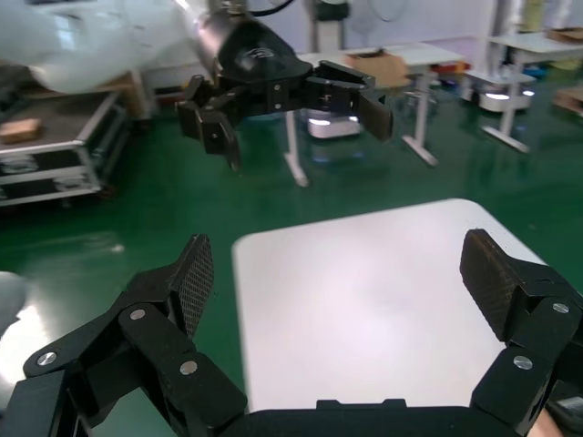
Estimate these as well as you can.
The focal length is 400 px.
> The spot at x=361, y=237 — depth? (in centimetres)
86.3 cm
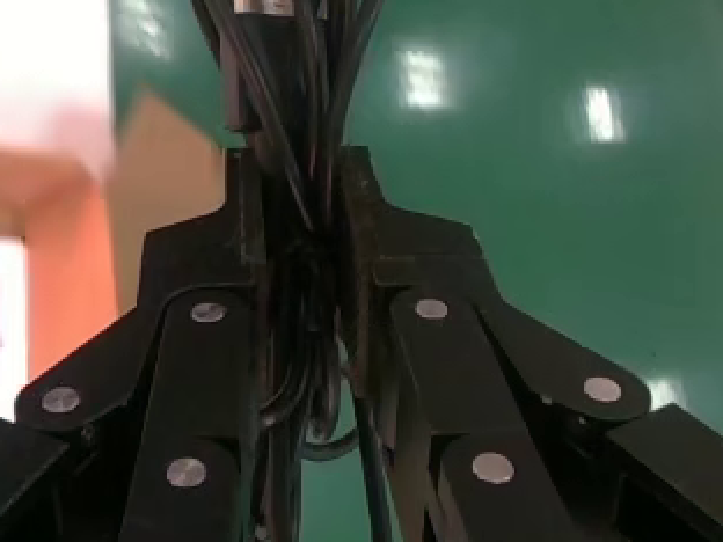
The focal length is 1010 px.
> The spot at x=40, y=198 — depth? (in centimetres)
42.9 cm
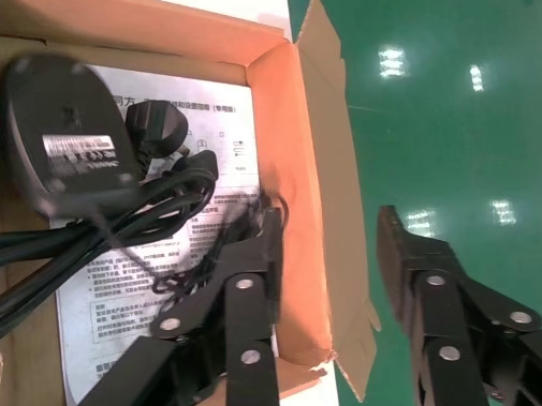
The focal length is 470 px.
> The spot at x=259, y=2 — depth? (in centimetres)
39.6 cm
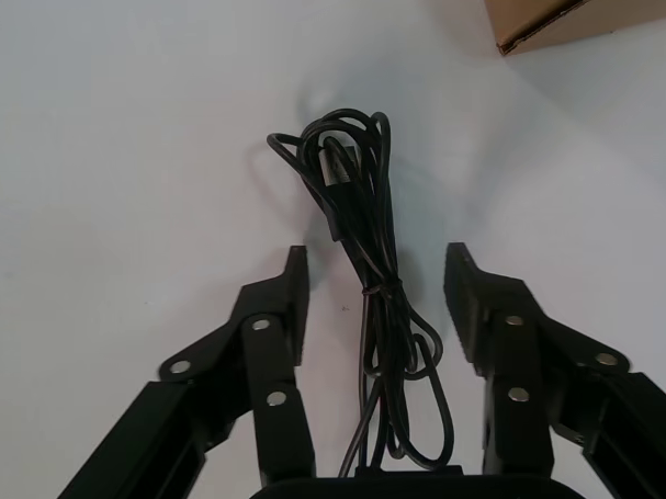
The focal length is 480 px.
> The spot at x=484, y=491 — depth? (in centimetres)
6.9 cm
